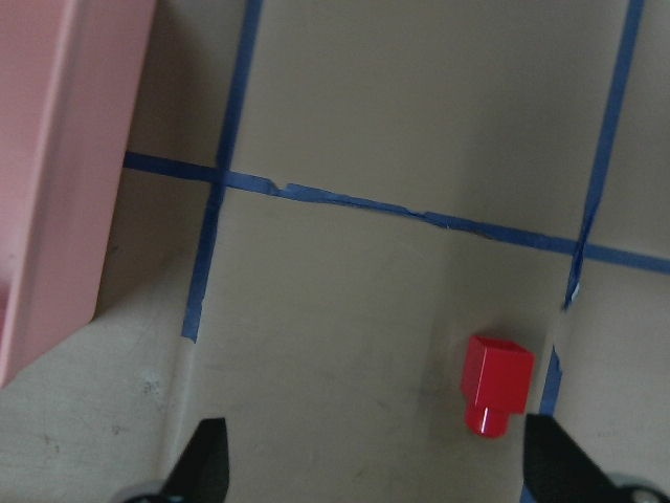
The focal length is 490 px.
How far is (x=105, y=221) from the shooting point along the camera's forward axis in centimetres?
28.5

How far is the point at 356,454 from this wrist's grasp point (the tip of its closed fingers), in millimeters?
175

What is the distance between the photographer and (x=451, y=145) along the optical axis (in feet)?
1.002

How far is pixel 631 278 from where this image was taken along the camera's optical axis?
31.5cm

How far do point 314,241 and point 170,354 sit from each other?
0.384 ft

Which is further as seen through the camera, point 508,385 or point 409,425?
point 409,425

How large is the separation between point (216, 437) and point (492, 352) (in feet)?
0.633

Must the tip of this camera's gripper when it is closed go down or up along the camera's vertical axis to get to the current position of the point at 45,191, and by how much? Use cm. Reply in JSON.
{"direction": "up", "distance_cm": 8.3}

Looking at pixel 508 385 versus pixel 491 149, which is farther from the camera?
pixel 491 149

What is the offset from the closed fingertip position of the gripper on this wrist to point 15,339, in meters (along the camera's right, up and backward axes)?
(-0.147, 0.021, -0.044)

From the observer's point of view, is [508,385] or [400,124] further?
[400,124]

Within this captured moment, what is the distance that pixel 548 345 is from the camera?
1.037ft

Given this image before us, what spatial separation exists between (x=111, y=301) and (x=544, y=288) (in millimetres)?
276

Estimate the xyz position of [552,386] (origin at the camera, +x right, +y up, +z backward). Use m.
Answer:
(0.141, -0.088, -0.318)

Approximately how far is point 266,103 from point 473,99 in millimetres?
129

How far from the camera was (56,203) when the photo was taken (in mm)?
215

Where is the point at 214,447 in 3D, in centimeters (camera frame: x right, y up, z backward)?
(-3.3, -5.3, -13.0)

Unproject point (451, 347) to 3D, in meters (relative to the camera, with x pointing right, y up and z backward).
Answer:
(0.074, -0.062, -0.315)

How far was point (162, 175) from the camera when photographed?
30.2cm

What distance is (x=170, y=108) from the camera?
29.9 centimetres

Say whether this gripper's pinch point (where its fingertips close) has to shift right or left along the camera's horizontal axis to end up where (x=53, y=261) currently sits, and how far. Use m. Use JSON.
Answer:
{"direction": "left", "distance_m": 0.144}

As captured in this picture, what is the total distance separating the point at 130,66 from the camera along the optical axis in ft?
0.893

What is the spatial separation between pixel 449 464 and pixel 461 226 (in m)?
0.157

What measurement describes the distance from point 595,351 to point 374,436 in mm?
154

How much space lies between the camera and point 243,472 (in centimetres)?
31.7
